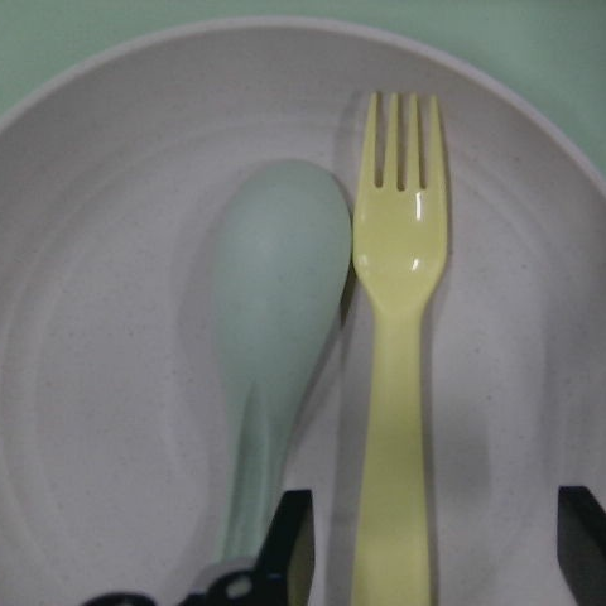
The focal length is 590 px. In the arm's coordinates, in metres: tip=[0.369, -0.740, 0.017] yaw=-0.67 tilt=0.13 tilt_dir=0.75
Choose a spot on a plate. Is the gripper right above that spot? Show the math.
Plate: at (114, 169)
Going straight down, the gripper lands at: (433, 516)
Offset right in the image ~ -0.081 m
Offset up in the image ~ 0.095 m
Image right, in the arm's axes = (cos(yaw), sin(yaw)) = (cos(-0.67), sin(-0.67)) = (0.784, -0.621)
Image up, in the arm's axes = (-sin(yaw), cos(yaw)) = (0.621, 0.784)
Move = offset right * image right + offset up * image up = -0.081 * (0.784, -0.621) + 0.095 * (0.621, 0.784) = (-0.005, 0.125) m
Goal = tip + move = (0.369, -0.740) + (-0.005, 0.125) = (0.364, -0.615) m
Length of the move = sqrt((-0.005)**2 + 0.125**2) = 0.125 m
Lined up (within 0.02 m)? 0.125 >= 0.02, so no
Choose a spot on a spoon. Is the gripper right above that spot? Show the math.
Spoon: at (282, 253)
Going straight down, the gripper lands at: (433, 516)
Offset right in the image ~ -0.037 m
Offset up in the image ~ 0.072 m
Image right, in the arm's axes = (cos(yaw), sin(yaw)) = (cos(-0.67), sin(-0.67)) = (0.784, -0.621)
Image up, in the arm's axes = (-sin(yaw), cos(yaw)) = (0.621, 0.784)
Move = offset right * image right + offset up * image up = -0.037 * (0.784, -0.621) + 0.072 * (0.621, 0.784) = (0.016, 0.079) m
Goal = tip + move = (0.369, -0.740) + (0.016, 0.079) = (0.385, -0.661) m
Length of the move = sqrt(0.016**2 + 0.079**2) = 0.081 m
Lined up (within 0.02 m)? 0.081 >= 0.02, so no
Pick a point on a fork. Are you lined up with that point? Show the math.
Fork: at (400, 211)
Going straight down, the gripper lands at: (433, 516)
Offset right in the image ~ -0.007 m
Offset up in the image ~ 0.083 m
Image right, in the arm's axes = (cos(yaw), sin(yaw)) = (cos(-0.67), sin(-0.67)) = (0.784, -0.621)
Image up, in the arm's axes = (-sin(yaw), cos(yaw)) = (0.621, 0.784)
Move = offset right * image right + offset up * image up = -0.007 * (0.784, -0.621) + 0.083 * (0.621, 0.784) = (0.046, 0.069) m
Goal = tip + move = (0.369, -0.740) + (0.046, 0.069) = (0.415, -0.671) m
Length of the move = sqrt(0.046**2 + 0.069**2) = 0.083 m
Lined up (within 0.02 m)? 0.083 >= 0.02, so no
